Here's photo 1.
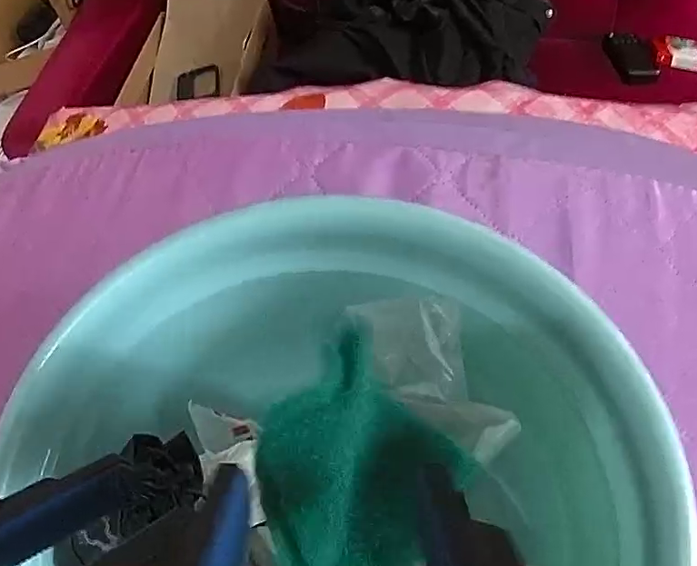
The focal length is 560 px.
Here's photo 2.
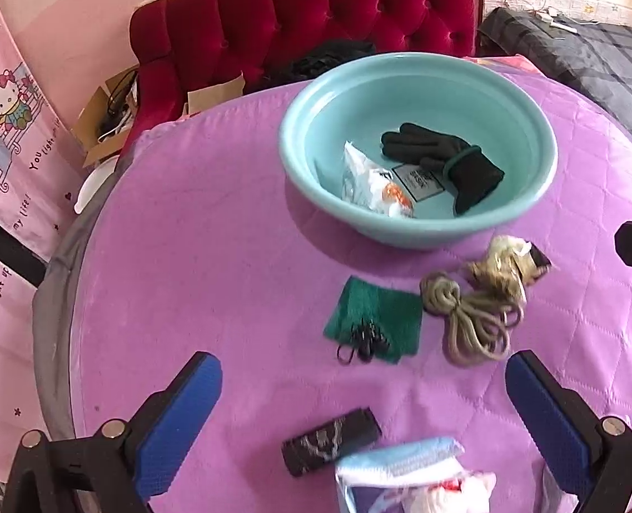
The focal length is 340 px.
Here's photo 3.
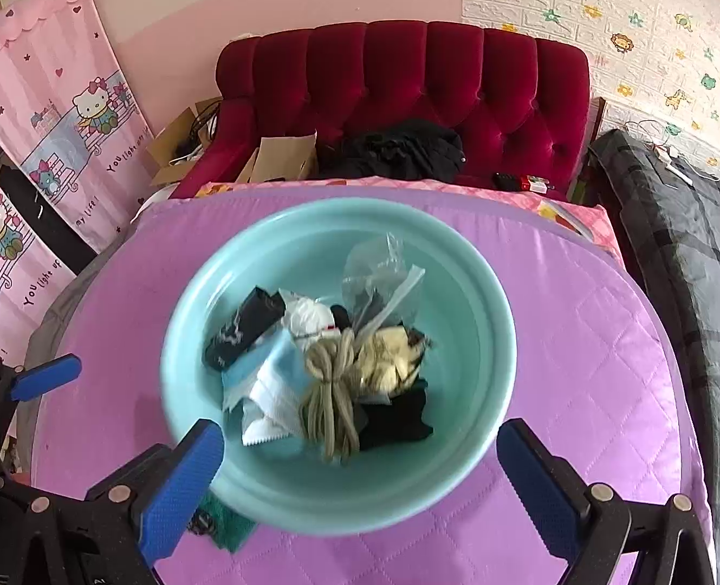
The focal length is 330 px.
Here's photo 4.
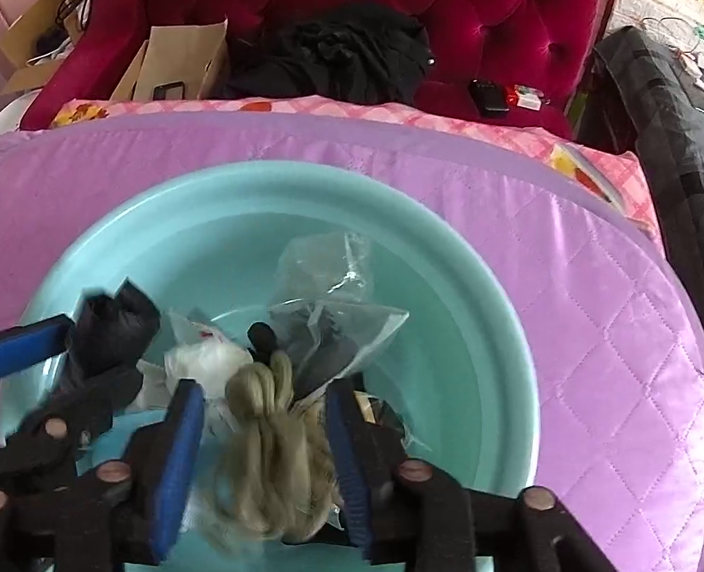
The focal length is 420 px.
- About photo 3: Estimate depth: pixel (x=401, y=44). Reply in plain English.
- Its depth is about 79.7 cm.
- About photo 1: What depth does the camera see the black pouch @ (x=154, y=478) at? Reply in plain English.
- The camera is 18.4 cm from the black pouch @ (x=154, y=478).
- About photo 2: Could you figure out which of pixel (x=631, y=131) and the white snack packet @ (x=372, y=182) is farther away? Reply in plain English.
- Probably pixel (x=631, y=131).
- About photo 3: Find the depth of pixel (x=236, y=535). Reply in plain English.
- Approximately 22.1 cm.
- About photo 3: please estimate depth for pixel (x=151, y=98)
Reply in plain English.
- Approximately 112.9 cm.
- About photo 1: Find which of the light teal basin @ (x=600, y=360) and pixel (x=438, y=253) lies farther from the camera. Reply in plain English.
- The farther one is pixel (x=438, y=253).
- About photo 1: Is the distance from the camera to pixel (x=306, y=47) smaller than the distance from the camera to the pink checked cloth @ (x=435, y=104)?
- no
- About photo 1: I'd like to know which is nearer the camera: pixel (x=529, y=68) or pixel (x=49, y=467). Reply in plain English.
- Pixel (x=49, y=467) is nearer.
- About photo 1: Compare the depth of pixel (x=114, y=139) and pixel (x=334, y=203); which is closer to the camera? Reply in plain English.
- Pixel (x=334, y=203) is closer to the camera.
